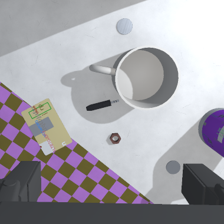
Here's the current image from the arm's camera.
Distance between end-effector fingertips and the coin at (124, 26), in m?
0.316
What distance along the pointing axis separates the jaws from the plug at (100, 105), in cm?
28.5
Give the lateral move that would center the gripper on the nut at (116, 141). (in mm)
32 right
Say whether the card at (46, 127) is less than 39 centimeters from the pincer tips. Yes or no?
yes
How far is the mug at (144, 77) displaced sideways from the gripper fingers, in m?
0.075 right
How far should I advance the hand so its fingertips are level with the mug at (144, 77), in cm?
29.1
